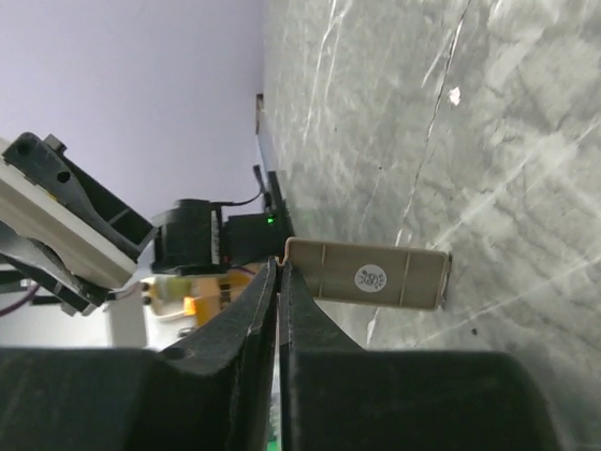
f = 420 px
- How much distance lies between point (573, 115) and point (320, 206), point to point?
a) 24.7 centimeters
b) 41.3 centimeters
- a)
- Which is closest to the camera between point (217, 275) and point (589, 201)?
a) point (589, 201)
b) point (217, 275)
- a)
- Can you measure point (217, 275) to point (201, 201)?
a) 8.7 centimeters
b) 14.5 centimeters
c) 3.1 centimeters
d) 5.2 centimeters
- a)
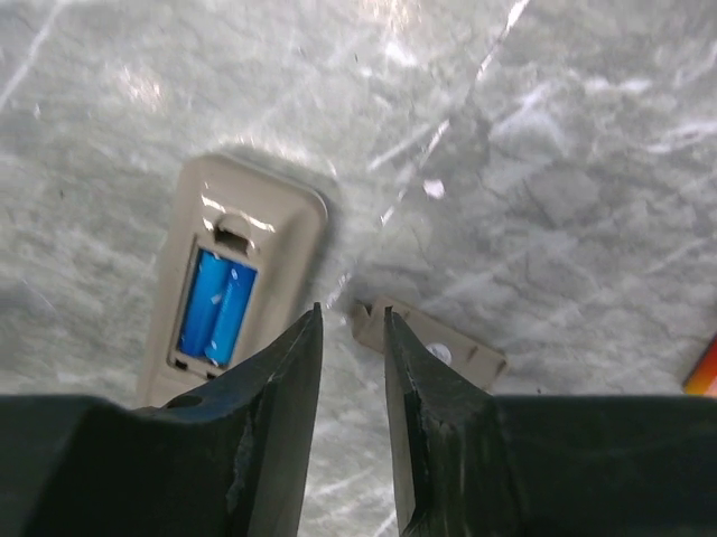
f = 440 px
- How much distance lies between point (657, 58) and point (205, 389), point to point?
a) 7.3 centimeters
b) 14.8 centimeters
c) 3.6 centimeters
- b)
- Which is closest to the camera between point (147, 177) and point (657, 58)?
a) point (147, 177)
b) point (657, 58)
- b)
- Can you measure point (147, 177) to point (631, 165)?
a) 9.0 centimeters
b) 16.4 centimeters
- b)
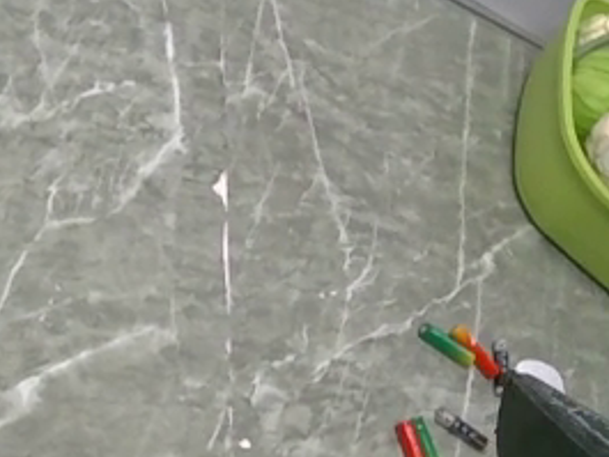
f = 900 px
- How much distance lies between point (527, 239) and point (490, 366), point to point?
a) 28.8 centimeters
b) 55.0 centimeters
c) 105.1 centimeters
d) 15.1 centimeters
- d)
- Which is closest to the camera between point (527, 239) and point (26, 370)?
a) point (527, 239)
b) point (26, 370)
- b)
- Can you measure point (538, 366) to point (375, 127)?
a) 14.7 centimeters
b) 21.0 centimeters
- b)
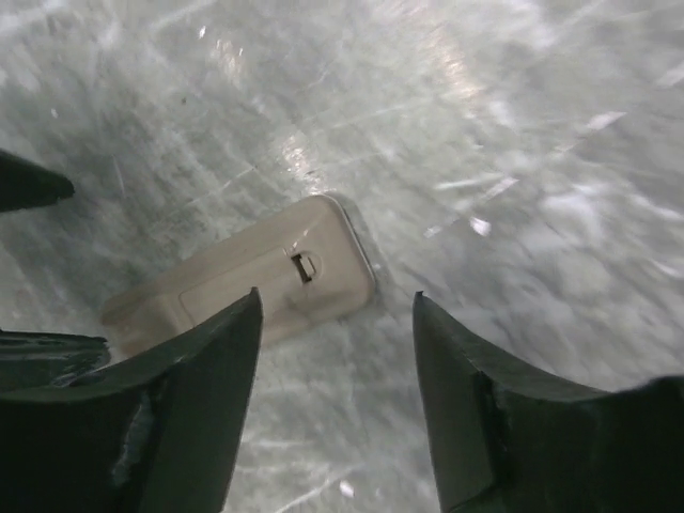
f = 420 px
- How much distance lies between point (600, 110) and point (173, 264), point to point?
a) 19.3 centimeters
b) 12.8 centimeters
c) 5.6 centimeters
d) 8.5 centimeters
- a)
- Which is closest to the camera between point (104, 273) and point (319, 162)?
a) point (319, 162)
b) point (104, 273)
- a)
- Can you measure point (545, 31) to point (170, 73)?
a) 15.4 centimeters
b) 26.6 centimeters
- a)
